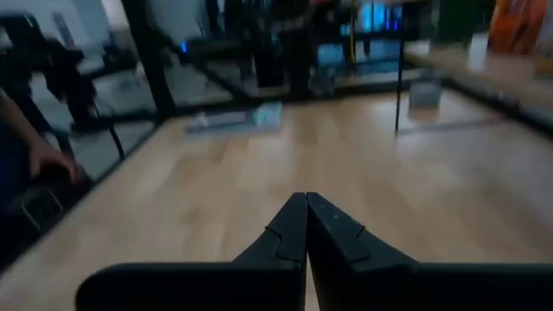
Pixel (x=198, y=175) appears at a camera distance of 17.9 in.
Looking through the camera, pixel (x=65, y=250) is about 13.1 in away.
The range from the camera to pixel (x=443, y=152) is 16.6 in.
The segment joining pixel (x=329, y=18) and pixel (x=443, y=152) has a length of 12.3 in.
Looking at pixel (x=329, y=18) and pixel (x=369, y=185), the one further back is pixel (x=329, y=18).
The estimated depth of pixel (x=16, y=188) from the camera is 15.7 in.
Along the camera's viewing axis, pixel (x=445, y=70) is 12.4 in out.
